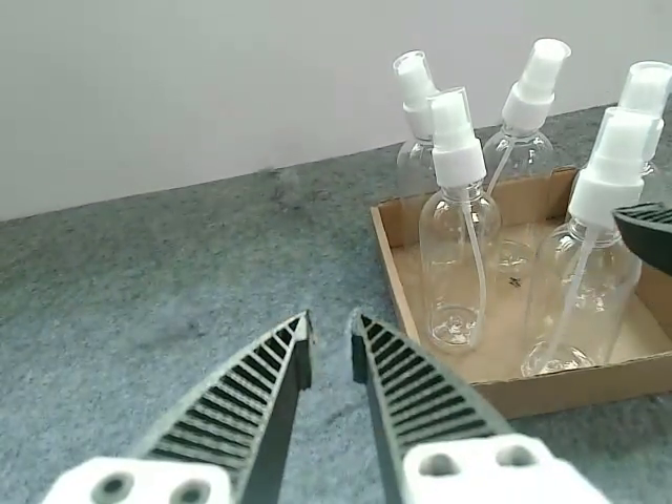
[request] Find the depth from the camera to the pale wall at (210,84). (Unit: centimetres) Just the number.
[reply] 41.7
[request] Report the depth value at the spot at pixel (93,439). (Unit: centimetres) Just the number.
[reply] 26.8
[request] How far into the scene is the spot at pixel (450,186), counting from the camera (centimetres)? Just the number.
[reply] 22.1
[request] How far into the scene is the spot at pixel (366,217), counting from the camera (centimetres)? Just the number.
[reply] 39.0
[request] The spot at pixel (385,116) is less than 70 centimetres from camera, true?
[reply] Yes
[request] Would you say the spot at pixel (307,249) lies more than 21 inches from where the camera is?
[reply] No
